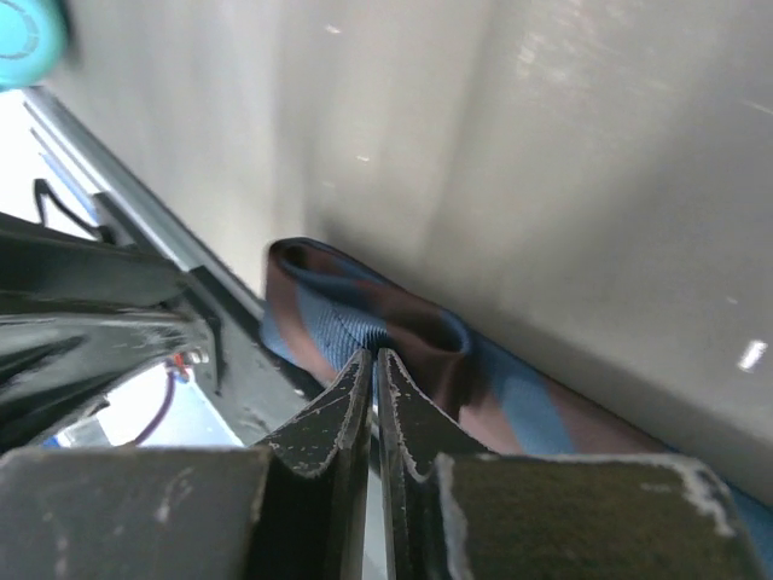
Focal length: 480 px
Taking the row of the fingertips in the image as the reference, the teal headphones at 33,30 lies above it.
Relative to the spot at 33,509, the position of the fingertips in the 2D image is higher.
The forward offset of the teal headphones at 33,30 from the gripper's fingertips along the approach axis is 0.232 metres.
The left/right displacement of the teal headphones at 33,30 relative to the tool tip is 0.214 metres left.
